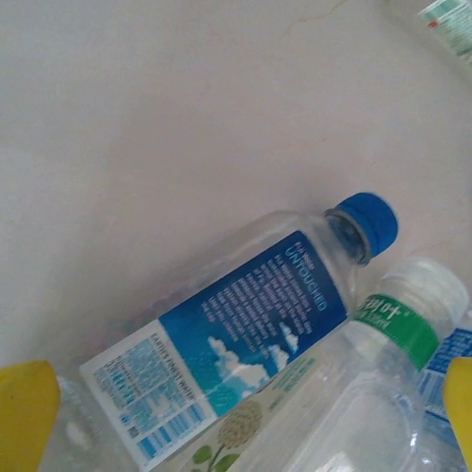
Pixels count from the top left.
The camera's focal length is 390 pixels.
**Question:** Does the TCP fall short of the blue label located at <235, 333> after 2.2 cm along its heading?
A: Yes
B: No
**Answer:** A

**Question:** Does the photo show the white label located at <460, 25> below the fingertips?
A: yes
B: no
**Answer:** B

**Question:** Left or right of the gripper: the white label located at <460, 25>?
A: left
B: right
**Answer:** B

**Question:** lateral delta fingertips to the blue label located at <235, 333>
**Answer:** 0.5 cm left

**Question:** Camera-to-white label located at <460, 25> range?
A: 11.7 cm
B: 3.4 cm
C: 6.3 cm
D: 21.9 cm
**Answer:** D

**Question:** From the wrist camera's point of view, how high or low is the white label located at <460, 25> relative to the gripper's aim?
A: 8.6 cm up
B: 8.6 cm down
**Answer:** A

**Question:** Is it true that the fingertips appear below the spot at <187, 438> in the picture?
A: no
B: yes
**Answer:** A

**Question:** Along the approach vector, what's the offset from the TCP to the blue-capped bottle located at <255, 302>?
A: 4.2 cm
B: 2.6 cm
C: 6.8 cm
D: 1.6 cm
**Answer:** A

